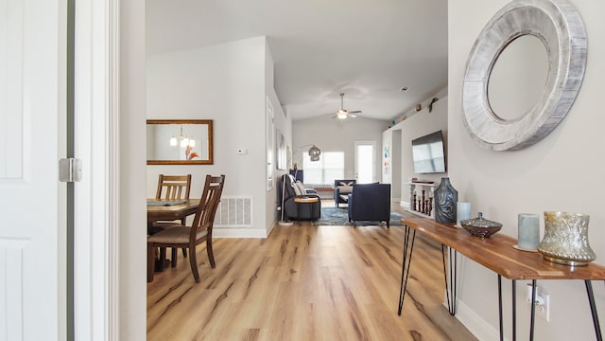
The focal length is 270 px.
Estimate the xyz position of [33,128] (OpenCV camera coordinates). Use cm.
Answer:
(-93, -15, 94)

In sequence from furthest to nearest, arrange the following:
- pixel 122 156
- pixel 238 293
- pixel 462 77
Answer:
pixel 238 293
pixel 462 77
pixel 122 156

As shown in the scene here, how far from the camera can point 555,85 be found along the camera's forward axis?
1072mm

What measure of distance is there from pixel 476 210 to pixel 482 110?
603 millimetres

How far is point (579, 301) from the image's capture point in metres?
1.05

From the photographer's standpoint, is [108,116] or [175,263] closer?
[108,116]

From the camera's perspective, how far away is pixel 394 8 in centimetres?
338

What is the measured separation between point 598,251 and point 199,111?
4317mm

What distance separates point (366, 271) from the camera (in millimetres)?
2688

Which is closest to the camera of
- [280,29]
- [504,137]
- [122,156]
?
[122,156]

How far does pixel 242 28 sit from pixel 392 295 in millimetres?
3759

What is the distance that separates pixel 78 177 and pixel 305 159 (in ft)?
30.5

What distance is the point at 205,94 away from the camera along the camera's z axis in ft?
13.7

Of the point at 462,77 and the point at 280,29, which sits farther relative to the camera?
the point at 280,29

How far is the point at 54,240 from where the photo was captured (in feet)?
3.04

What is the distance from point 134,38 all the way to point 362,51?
4.06 meters

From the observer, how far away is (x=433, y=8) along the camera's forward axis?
336cm

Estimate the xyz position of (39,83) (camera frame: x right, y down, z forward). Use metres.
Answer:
(-0.91, -0.30, 0.94)

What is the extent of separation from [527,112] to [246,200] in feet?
11.5

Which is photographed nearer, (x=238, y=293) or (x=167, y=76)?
(x=238, y=293)

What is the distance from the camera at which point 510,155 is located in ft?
4.50

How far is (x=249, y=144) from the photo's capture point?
412 cm

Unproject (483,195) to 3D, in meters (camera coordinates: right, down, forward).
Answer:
(1.07, 0.15, 1.60)
